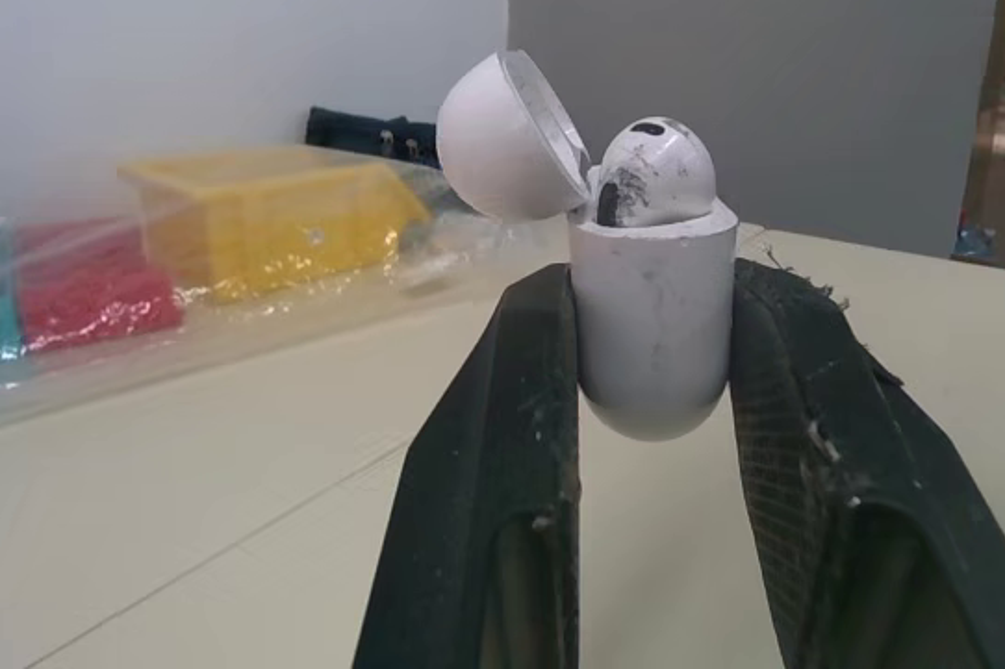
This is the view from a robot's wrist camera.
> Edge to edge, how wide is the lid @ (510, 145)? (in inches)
My estimate is 0.6 in.
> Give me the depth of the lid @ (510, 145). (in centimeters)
Close to 8.2 cm.
